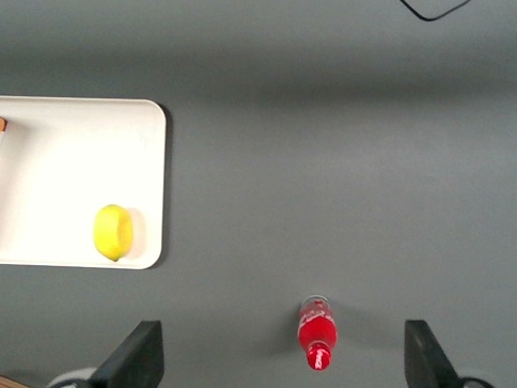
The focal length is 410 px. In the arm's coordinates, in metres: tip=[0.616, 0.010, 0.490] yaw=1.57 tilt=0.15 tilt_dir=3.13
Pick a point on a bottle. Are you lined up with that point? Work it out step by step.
Bottle: at (317, 335)
Going straight down, the gripper lands at: (301, 226)
Gap right in the picture ~ 0.021 m
Gap up in the picture ~ -0.122 m
Picture right, in the arm's axes = (cos(yaw), sin(yaw)) = (cos(1.57), sin(1.57)) = (0.001, 1.000)
Picture up, in the arm's axes = (-sin(yaw), cos(yaw)) = (-1.000, 0.001)
Move = gap right * picture right + gap up * picture up = 0.021 * (0.001, 1.000) + (-0.122) * (-1.000, 0.001) = (0.122, 0.021) m
New position = tip + move = (0.616, 0.010) + (0.122, 0.021) = (0.738, 0.031) m
Distance to move = sqrt(0.122**2 + 0.021**2) = 0.124 m
Lined up (within 0.02 m)? 0.124 >= 0.02, so no
